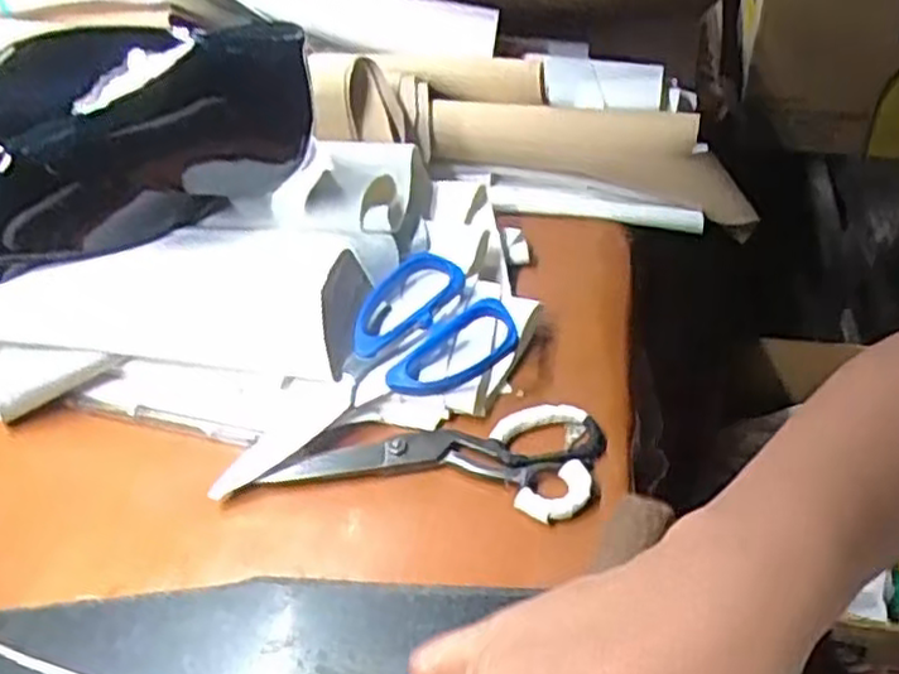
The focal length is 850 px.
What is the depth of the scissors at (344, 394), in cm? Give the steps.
Opposite edges: (209, 489), (519, 333)
Real size parallel to the image plane ≈ 18.9 cm
Apparent size = √((519 − 209)² + (489 − 333)²) = 347 px
Distance = focal length × real size ÷ apparent size = 850 × 18.9 ÷ 347 = 46.3 cm
